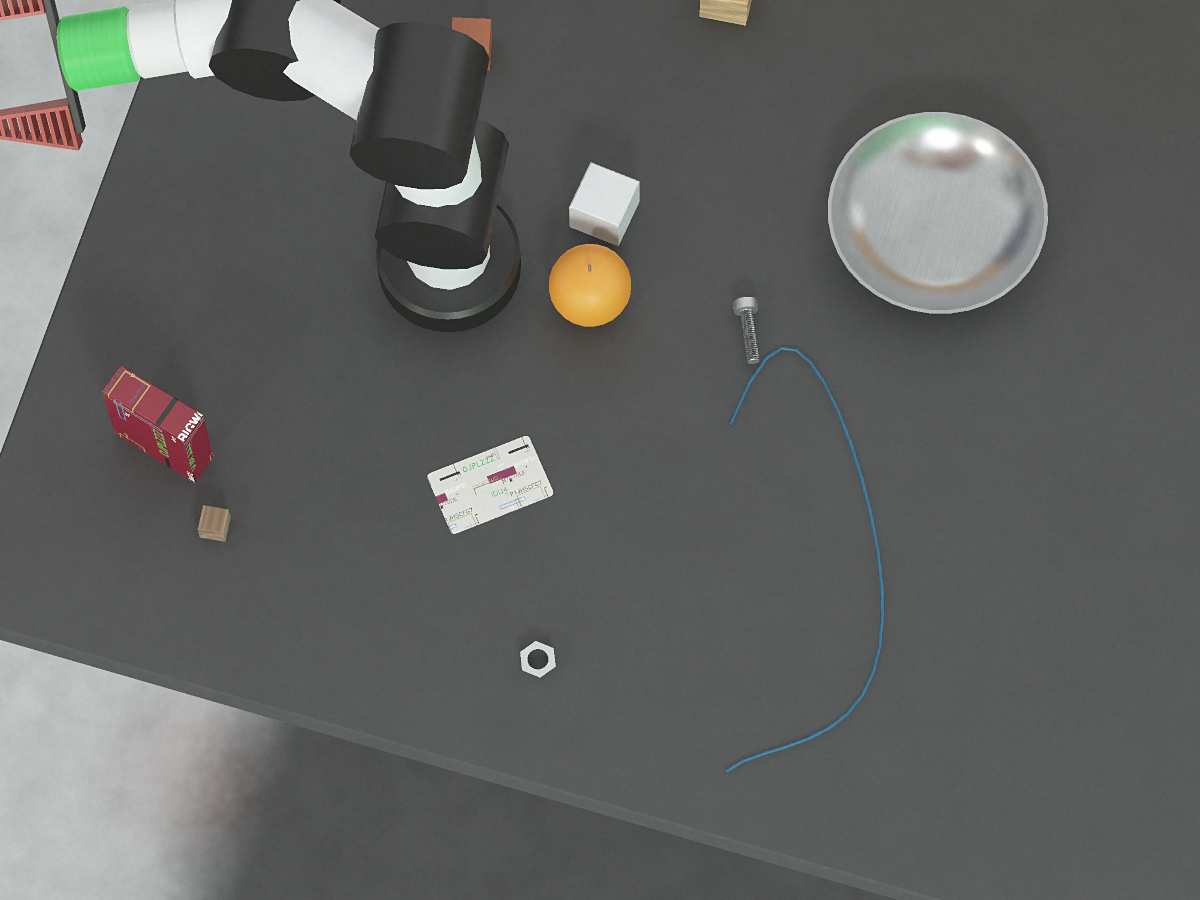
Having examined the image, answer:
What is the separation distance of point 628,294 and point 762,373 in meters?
0.123

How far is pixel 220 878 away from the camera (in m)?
3.993

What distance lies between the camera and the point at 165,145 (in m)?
3.469

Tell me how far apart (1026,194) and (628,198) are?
0.317m

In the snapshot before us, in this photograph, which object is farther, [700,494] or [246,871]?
[246,871]

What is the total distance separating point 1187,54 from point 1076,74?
3.62 inches

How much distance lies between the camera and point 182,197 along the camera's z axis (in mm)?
3453

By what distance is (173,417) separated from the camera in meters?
3.287

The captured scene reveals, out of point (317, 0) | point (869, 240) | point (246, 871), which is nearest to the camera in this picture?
point (317, 0)

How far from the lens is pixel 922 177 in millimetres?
3451

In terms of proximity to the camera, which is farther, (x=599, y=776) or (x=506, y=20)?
(x=506, y=20)

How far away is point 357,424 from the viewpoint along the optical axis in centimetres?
338.4

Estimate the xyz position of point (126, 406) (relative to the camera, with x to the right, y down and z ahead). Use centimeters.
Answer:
(-36.1, -3.3, 329.2)

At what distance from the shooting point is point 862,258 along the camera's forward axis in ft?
11.205

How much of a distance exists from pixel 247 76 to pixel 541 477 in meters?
0.399

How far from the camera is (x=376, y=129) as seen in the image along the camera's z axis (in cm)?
310.6

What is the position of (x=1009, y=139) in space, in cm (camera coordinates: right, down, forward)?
(32.5, -24.7, 343.1)
